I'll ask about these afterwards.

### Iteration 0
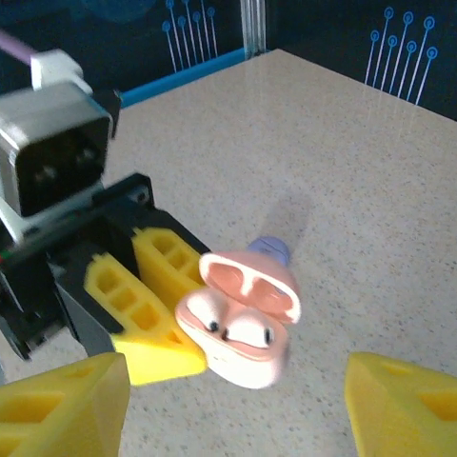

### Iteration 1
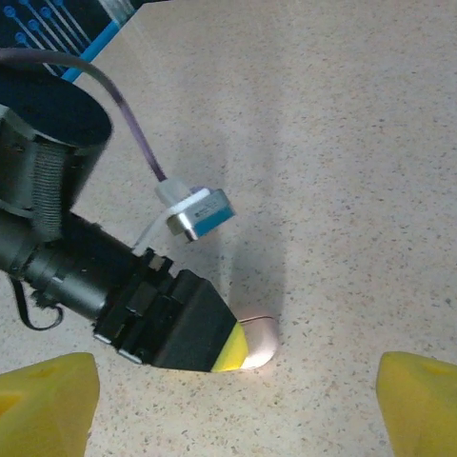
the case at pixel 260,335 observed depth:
285 millimetres
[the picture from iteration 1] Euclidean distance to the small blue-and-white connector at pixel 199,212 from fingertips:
176 millimetres
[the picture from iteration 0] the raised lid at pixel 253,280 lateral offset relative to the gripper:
Right: 7 millimetres
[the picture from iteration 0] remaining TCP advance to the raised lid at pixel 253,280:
55 millimetres
